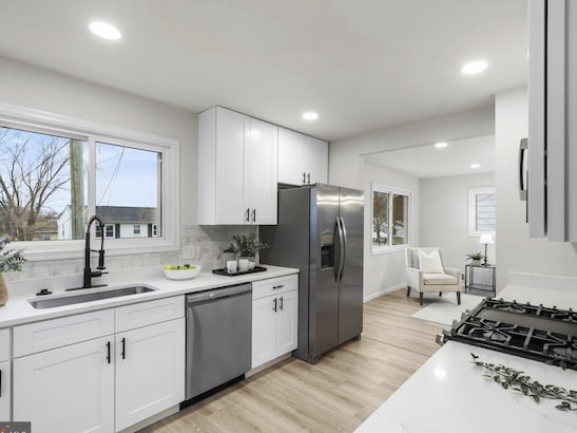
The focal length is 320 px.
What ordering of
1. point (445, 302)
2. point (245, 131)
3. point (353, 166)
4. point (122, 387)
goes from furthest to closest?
point (445, 302), point (353, 166), point (245, 131), point (122, 387)

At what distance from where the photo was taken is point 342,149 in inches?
166

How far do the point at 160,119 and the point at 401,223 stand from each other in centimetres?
550

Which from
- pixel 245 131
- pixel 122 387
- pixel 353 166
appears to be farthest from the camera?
pixel 353 166

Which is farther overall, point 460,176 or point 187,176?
point 460,176

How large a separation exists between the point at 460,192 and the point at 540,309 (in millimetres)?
5921

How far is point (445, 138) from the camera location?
3262mm

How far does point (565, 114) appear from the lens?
1.78ft

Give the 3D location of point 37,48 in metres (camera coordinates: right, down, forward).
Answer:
(-1.57, -1.05, 2.03)

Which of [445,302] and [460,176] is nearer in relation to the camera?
[445,302]

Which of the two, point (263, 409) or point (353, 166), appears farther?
point (353, 166)

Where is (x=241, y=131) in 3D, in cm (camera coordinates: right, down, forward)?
(-47, -85, 320)

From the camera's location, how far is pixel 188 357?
2.34 meters

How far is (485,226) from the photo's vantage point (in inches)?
263

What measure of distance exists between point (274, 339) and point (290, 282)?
55cm

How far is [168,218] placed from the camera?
2982 mm

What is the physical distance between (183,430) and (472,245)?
6.69 m

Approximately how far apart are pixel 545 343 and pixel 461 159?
4883mm

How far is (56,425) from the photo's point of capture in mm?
1752

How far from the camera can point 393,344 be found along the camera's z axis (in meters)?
3.53

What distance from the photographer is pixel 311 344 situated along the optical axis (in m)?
3.12

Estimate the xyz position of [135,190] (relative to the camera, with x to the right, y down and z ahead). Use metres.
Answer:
(-1.38, -0.23, 2.89)

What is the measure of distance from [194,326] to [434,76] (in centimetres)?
260
